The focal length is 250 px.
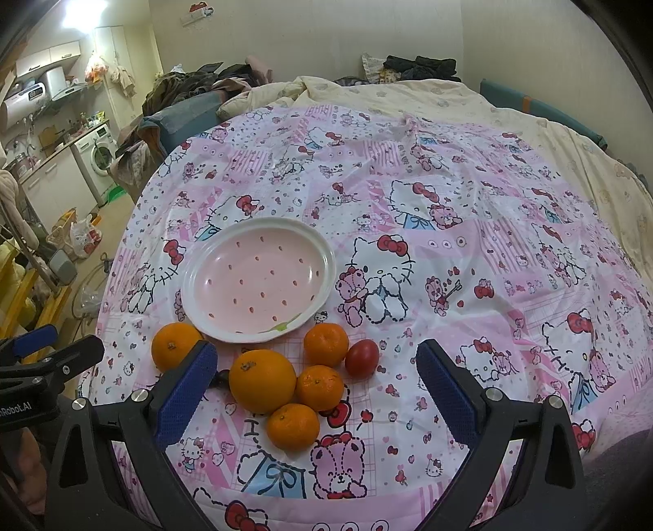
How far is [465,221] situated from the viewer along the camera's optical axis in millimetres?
324

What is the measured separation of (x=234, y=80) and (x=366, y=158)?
2.268 ft

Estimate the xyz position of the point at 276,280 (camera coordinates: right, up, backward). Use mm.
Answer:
(-52, -11, -322)

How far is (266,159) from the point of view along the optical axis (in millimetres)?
547

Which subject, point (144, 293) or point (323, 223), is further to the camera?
point (323, 223)

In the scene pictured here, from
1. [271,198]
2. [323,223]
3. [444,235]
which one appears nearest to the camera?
[444,235]

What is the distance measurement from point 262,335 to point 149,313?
16.4cm

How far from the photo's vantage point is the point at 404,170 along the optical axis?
17.80 inches

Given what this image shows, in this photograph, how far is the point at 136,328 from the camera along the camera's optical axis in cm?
25.8

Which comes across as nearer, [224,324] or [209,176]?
[224,324]

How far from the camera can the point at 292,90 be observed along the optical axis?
2.749 feet

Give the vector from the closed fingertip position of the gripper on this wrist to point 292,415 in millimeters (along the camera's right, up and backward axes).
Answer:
(-21, -77, -48)

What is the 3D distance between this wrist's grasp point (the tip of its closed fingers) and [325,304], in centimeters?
15.9

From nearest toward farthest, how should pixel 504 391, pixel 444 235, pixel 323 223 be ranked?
1. pixel 504 391
2. pixel 444 235
3. pixel 323 223

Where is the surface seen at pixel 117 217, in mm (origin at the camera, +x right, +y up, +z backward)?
(-1632, 454, -1560)

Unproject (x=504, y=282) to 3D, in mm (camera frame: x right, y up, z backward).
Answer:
(239, -13, -256)

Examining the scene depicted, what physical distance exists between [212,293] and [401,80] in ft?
4.83

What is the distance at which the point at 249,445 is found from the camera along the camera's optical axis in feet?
0.58

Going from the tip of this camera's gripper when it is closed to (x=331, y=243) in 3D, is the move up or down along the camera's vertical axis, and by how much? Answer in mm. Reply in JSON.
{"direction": "up", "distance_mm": 76}

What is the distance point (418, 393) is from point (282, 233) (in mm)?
272

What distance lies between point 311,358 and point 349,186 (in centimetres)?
32.5

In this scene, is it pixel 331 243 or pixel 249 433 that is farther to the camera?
pixel 331 243

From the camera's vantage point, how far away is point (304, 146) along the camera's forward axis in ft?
1.76

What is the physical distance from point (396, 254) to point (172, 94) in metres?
0.97

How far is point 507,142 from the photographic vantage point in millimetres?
534

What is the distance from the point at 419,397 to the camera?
0.19 m

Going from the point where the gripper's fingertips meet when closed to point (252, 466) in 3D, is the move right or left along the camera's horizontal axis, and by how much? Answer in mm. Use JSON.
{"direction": "left", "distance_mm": 55}
